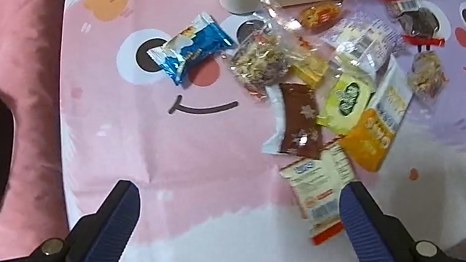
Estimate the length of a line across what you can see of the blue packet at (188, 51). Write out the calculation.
Physical span ~ 7.7 cm
Endpoints: (162, 71), (221, 27)
Apparent span = sqrt((221 - 162)**2 + (71 - 27)**2) = 74 px
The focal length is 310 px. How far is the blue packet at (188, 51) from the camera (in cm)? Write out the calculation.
Distance = focal length * physical span / apparent span = 310 * 7.7 / 74 = 32.3 cm
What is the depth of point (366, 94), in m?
0.291
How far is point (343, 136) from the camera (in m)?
0.279
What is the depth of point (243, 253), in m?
0.261
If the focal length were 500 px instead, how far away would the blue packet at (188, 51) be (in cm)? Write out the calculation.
Distance = focal length * physical span / apparent span = 500 * 7.7 / 74 = 52.0 cm
